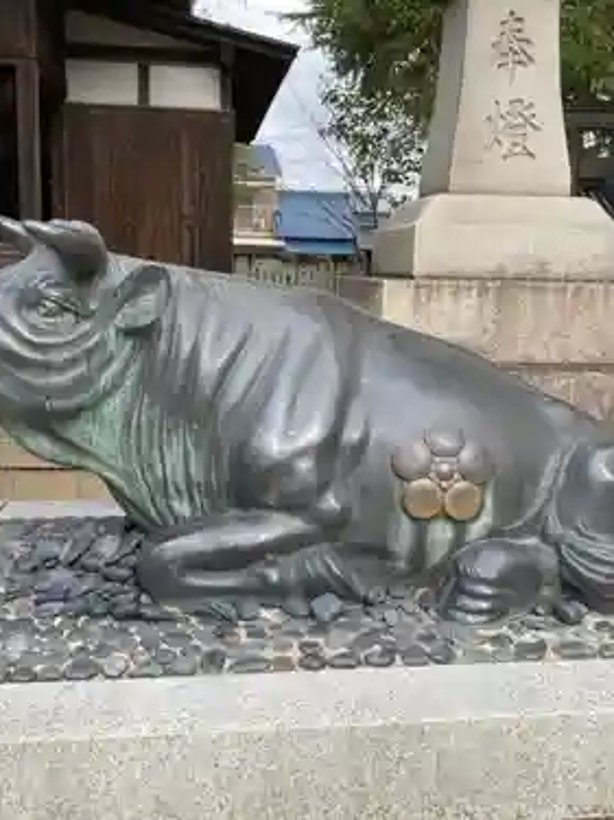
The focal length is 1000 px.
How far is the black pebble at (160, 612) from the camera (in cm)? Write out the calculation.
Opposite edges: (138, 609), (178, 615)
Physical size ≈ 7.5 cm
Apparent size = √((178 - 138)² + (615 - 609)²) = 40 px
Distance = focal length × physical size / apparent size = 1000 × 7.5 / 40 = 187.5 cm
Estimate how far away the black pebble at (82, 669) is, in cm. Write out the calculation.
Opposite edges: (65, 671), (100, 669)
Physical size ≈ 5.9 cm
Apparent size = √((100 - 65)² + (671 - 669)²) = 35 px
Distance = focal length × physical size / apparent size = 1000 × 5.9 / 35 = 168.6 cm
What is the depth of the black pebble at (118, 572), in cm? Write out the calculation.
Opposite edges: (101, 572), (134, 573)
Physical size ≈ 6.9 cm
Apparent size = √((134 - 101)² + (573 - 572)²) = 33 px
Distance = focal length × physical size / apparent size = 1000 × 6.9 / 33 = 209.1 cm
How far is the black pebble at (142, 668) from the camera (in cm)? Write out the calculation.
Opposite edges: (126, 674), (163, 673)
Physical size ≈ 6.3 cm
Apparent size = √((163 - 126)² + (674 - 673)²) = 37 px
Distance = focal length × physical size / apparent size = 1000 × 6.3 / 37 = 170.3 cm
